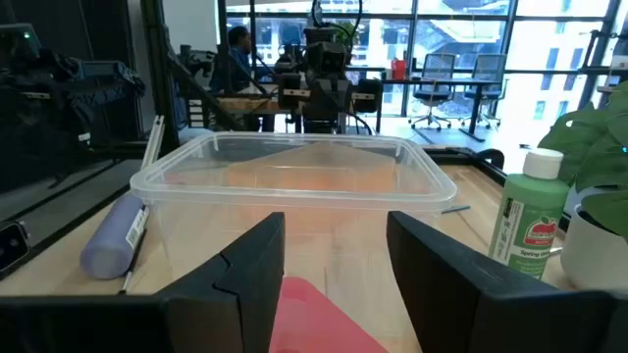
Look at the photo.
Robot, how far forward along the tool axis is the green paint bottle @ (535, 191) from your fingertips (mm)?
about 157 mm
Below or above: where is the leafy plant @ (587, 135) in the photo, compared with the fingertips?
above
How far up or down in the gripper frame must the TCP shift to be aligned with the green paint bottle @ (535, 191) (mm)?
55 mm down
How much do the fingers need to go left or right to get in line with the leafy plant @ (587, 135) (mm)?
247 mm right
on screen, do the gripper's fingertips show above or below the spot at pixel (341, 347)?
above
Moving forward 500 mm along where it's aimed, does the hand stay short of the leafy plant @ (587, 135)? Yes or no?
no
